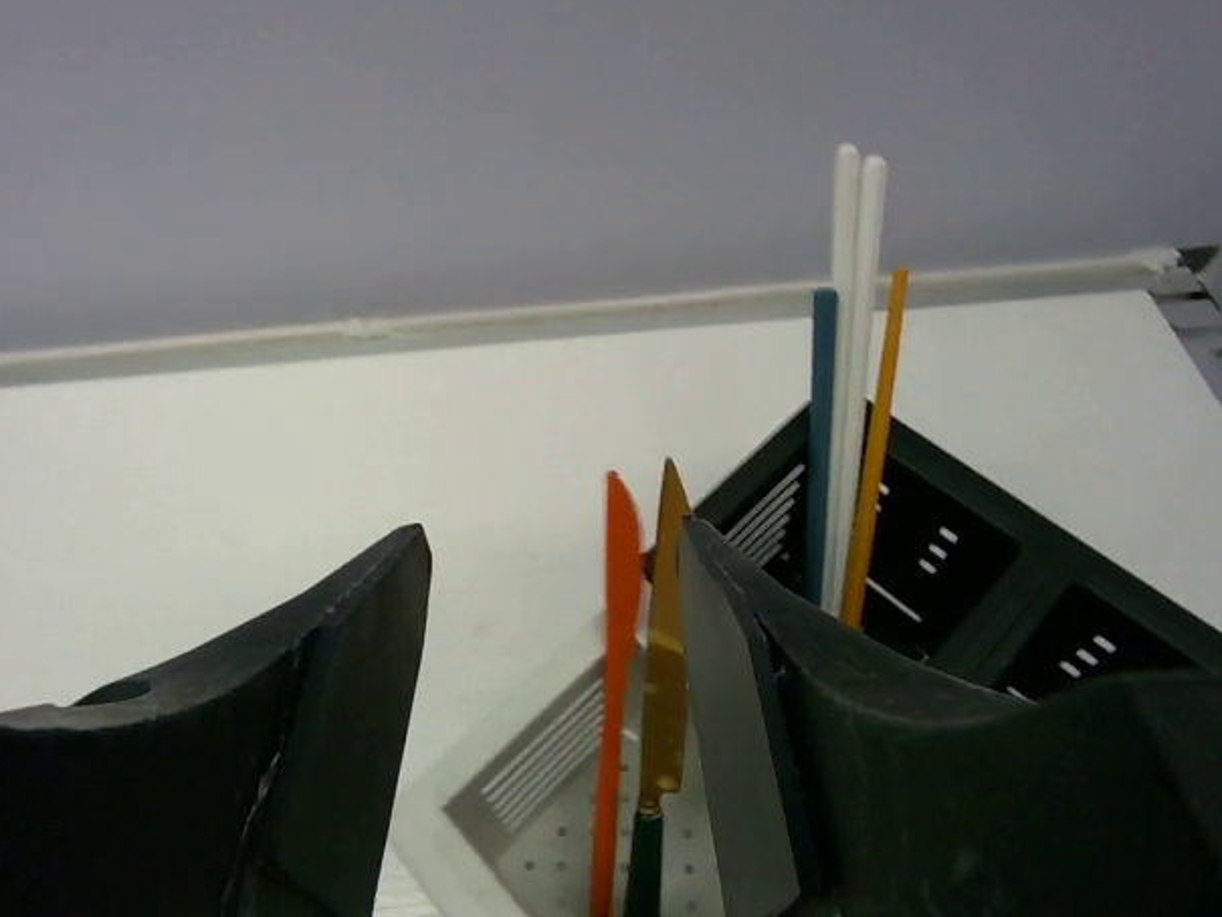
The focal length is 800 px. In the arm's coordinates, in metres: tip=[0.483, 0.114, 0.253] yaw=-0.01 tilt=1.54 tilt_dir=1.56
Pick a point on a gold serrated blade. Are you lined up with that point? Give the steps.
Gold serrated blade: at (663, 679)
Where the gripper would land if lowered vertically: (591, 742)
Gap right in the picture ~ 0.023 m
Gap up in the picture ~ 0.011 m
Picture right, in the arm's axes = (cos(yaw), sin(yaw)) = (cos(-0.01), sin(-0.01)) = (1.000, -0.010)
Picture up, in the arm's axes = (-sin(yaw), cos(yaw)) = (0.010, 1.000)
Move = gap right * picture right + gap up * picture up = 0.023 * (1.000, -0.010) + 0.011 * (0.010, 1.000) = (0.023, 0.011) m
Goal = tip + move = (0.483, 0.114) + (0.023, 0.011) = (0.506, 0.125) m
Length of the move = sqrt(0.023**2 + 0.011**2) = 0.025 m
Lined up (within 0.02 m)? 0.025 >= 0.02, so no
